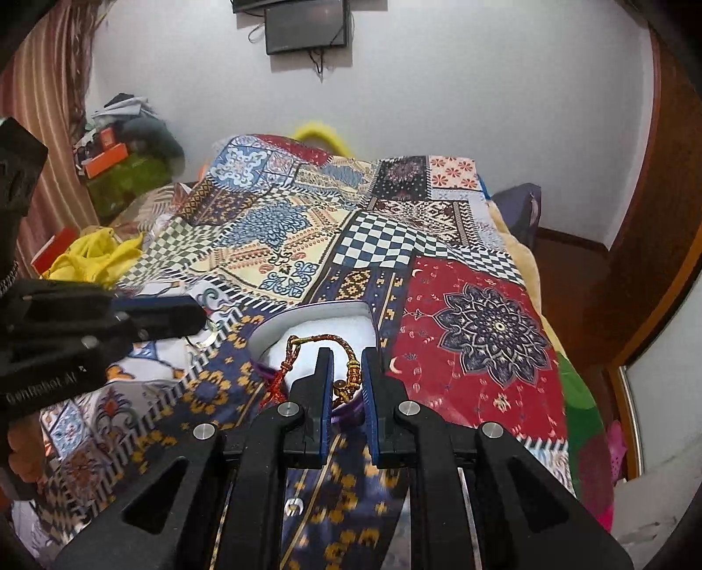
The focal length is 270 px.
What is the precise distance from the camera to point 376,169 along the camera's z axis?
0.706 meters

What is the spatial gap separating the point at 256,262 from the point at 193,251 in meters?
0.110

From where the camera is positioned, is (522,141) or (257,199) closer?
(257,199)

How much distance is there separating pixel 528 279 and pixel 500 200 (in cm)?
102.9

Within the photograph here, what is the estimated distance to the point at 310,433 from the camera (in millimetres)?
72

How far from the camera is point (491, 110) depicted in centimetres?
97.3

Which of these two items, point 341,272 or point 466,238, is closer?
point 341,272

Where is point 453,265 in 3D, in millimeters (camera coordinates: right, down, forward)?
(129, -29, 293)

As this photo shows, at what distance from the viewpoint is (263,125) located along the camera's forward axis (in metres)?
1.233

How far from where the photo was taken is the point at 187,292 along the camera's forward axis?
0.253 metres

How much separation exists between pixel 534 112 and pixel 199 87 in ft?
5.986

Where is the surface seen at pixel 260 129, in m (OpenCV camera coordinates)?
(-0.444, -0.880, 1.248)

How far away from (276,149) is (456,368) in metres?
0.626

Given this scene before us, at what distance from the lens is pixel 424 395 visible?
17.4cm

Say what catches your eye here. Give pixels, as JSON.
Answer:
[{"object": "ring", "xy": [211, 337]}, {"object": "wall-mounted screen", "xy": [304, 24]}]

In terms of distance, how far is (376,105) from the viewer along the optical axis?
1.094 meters

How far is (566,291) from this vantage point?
108.1cm

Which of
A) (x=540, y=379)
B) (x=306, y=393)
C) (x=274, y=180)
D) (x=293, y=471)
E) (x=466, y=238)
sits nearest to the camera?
(x=306, y=393)
